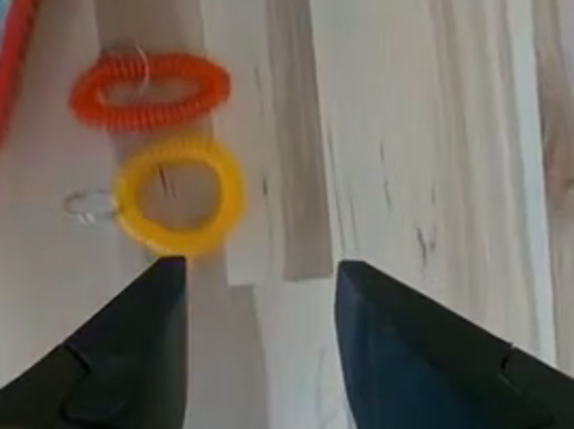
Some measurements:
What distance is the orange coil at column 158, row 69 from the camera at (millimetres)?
275
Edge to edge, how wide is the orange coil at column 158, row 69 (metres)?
0.028
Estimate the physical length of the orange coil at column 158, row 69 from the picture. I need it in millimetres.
64
